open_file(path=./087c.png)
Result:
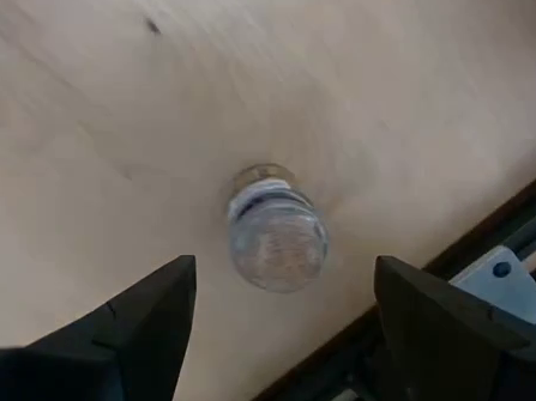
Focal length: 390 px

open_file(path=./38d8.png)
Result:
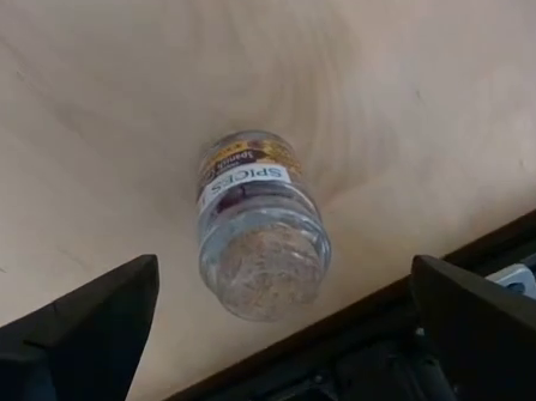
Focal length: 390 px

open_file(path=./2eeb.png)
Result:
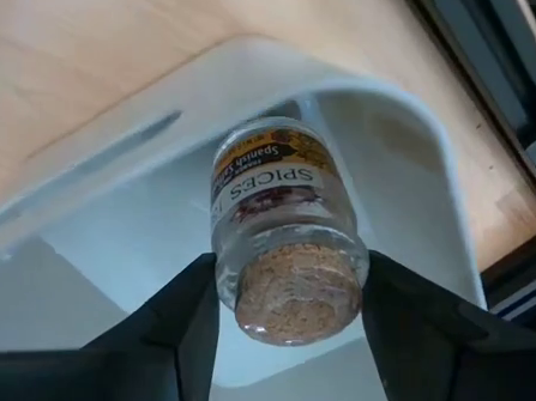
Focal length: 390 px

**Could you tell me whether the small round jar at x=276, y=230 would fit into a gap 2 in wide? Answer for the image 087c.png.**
Yes

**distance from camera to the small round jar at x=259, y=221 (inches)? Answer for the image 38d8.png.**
About 4.0 in.

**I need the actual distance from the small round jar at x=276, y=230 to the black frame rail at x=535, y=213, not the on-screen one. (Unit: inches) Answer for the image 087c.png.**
Around 5.8 in, point to point.

